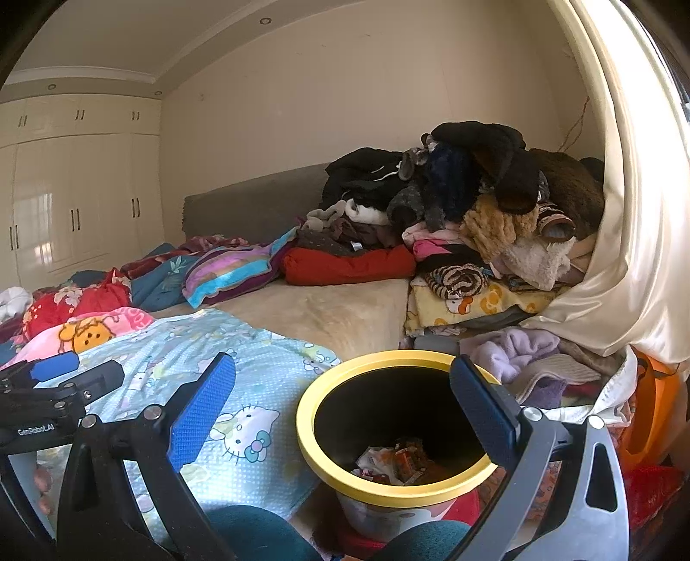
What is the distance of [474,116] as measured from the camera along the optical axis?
1.321m

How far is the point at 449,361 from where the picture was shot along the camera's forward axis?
0.382 metres

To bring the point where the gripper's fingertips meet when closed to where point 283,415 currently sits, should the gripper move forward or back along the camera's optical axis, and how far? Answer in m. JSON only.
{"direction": "forward", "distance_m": 0.219}

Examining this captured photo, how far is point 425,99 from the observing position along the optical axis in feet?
4.596

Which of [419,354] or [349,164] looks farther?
[349,164]

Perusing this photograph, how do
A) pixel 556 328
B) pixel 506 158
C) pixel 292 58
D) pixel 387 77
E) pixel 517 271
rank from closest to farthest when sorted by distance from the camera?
pixel 556 328 < pixel 506 158 < pixel 517 271 < pixel 387 77 < pixel 292 58

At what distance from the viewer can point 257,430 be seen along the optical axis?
0.311m

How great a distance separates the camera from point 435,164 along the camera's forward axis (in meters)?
0.873

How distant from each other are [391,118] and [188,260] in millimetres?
1526

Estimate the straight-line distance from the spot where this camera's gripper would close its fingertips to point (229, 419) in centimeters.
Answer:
29.1

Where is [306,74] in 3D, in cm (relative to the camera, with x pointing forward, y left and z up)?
(161.7, 29.3, 168.3)

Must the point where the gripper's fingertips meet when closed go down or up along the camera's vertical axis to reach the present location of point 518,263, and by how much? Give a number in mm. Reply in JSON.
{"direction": "up", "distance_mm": 102}

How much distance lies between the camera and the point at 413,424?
16.67 inches

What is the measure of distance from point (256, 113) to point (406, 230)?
184.7 cm

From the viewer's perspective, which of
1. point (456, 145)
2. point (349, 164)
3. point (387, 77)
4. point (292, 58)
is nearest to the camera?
point (456, 145)

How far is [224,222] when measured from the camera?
77.38 inches

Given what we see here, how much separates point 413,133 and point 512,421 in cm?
183.2

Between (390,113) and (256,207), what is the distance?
118.1cm

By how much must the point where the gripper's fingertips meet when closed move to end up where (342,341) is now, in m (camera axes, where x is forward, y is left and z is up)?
(0.459, 0.003, -0.095)

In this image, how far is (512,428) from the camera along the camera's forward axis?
0.063 m

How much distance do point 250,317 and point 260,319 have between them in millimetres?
43

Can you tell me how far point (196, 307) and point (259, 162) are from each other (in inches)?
63.77

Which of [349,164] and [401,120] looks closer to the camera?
[349,164]

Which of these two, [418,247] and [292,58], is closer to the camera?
[418,247]

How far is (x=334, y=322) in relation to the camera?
0.652 meters

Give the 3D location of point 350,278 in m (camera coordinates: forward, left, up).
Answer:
(0.969, -0.029, 0.018)

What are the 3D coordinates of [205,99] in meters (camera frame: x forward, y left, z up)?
(2.004, 1.452, 1.952)
